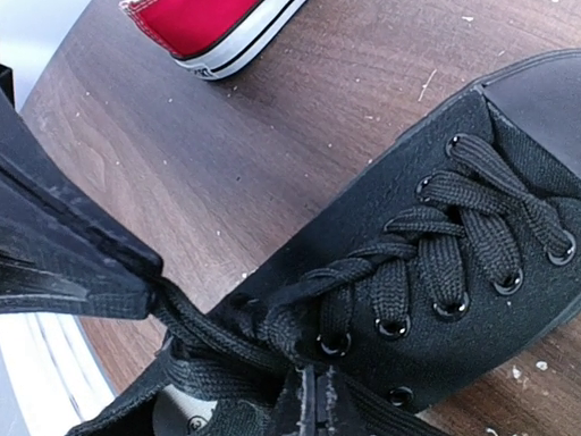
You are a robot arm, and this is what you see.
If a torch held at the camera lights two identical objects, which ends up lit more strongly, the red shoe near (217, 7) or the black shoe near (506, 206)? the black shoe
In a horizontally flipped copy of this photo, is the red shoe near (217, 7) to the left or right of the black shoe near (506, 206)? right
Which half of the frame is the worse place to drop a tool that must not touch the black shoe near (506, 206), left or right? right
A shout from the camera bounces off each object. Which of the black shoe near (506, 206) or the red shoe near (217, 7) sends its echo back slower? the red shoe
